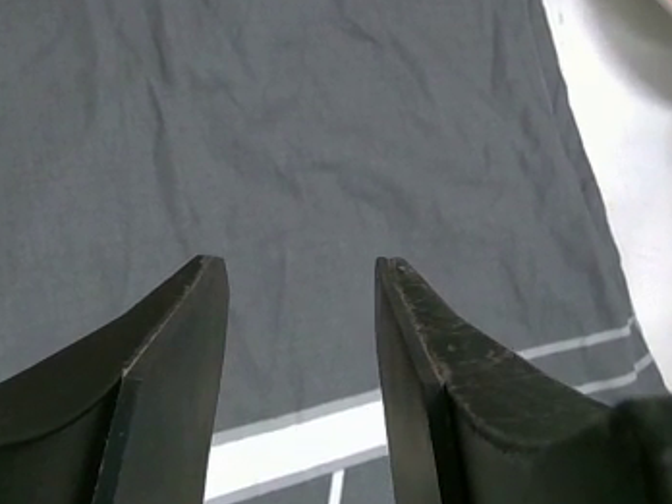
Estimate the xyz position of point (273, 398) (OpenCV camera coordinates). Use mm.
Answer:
(-35, 81, 427)

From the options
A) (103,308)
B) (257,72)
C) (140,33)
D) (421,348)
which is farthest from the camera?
(257,72)

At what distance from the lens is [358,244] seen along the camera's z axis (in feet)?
1.523

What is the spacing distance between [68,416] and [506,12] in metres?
0.539

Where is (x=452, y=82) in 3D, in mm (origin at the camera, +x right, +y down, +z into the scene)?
(81, -118, 516)

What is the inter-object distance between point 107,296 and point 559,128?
1.132 ft

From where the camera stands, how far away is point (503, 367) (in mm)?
91

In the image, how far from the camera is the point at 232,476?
1.351 ft

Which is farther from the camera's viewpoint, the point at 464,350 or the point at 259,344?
the point at 259,344

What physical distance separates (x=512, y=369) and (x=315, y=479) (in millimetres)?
361

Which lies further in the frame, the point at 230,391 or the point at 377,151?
the point at 377,151

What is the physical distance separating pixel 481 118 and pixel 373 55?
0.297ft

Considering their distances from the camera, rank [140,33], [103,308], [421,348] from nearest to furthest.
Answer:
[421,348] < [103,308] < [140,33]

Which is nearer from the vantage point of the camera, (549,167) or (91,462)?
(91,462)

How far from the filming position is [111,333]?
103 mm

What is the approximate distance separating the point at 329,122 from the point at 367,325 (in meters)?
0.127

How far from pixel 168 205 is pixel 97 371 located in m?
0.336

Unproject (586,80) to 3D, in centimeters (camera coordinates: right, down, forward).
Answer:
(19.5, -13.4, 58.1)

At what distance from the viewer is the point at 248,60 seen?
17.67 inches

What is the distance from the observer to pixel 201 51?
436 millimetres

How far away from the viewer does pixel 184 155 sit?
16.66 inches

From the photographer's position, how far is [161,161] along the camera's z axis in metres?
0.417

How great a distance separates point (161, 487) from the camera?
0.096m
